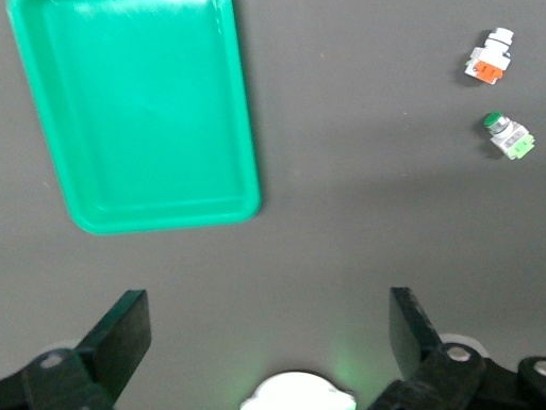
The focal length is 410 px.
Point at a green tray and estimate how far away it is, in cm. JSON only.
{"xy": [129, 49], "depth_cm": 52.0}
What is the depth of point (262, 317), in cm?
64.9
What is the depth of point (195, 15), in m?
0.506
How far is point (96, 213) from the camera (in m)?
0.576
